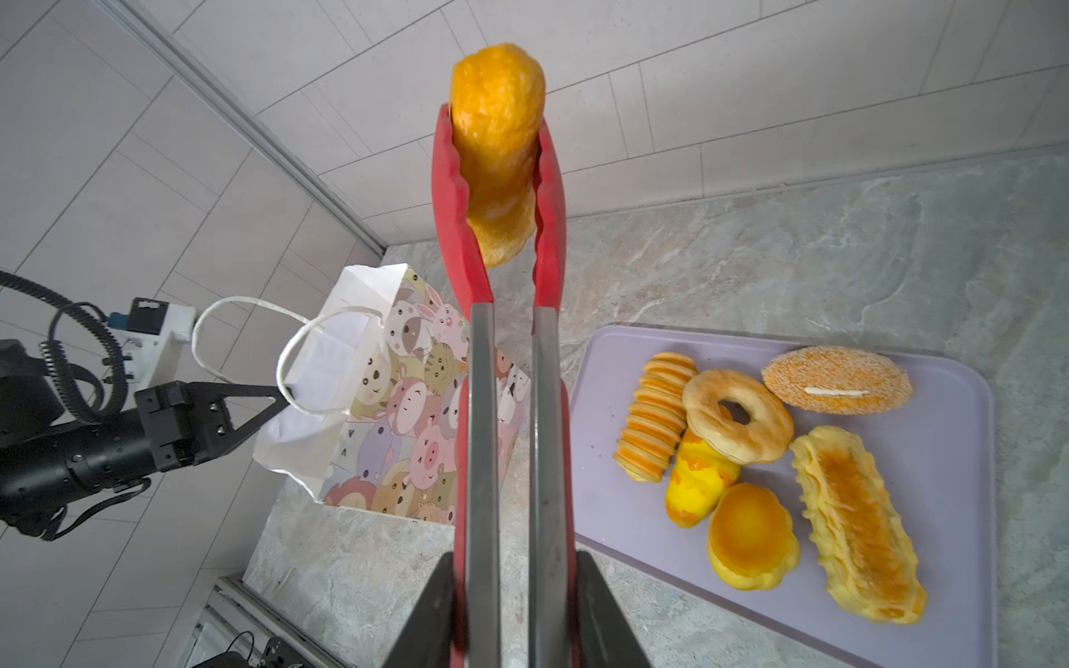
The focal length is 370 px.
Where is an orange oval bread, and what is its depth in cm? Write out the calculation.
Position in the image: (825, 379)
Edges: (836, 413), (838, 347)
Size in the image = sqrt((838 - 836)**2 + (413 - 347)**2) = 66 px
Physical size ~ 5.9 cm
Distance = focal length * physical size / size in the image = 370 * 5.9 / 66 = 33.1 cm
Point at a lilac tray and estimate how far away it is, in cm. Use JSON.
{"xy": [930, 443], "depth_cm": 33.8}
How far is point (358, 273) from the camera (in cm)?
40.2
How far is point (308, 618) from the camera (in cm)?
57.9
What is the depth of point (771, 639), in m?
0.34
